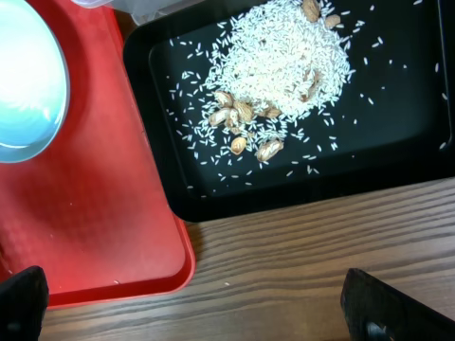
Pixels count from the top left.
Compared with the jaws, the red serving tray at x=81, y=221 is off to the left.
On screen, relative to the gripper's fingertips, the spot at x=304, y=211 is higher.
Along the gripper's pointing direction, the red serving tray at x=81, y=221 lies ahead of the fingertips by 9.6 inches.
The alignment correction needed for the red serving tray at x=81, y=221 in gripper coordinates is 5.5 inches to the left and 5.6 inches down.
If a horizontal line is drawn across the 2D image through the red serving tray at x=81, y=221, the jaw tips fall below it.
